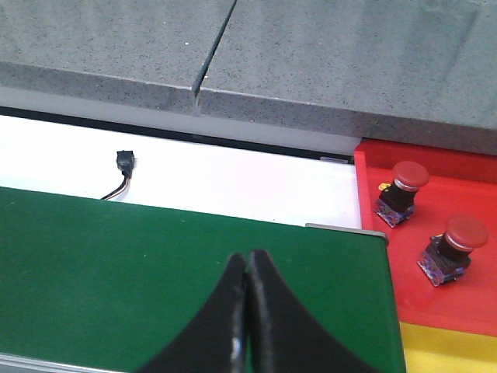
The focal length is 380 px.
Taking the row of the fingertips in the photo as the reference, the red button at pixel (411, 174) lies above it.
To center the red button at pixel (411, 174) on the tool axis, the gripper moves 17.5 centimeters to the right and 7.2 centimeters down.
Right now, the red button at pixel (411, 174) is 35.1 centimeters from the gripper tips.
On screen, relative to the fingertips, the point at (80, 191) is higher.
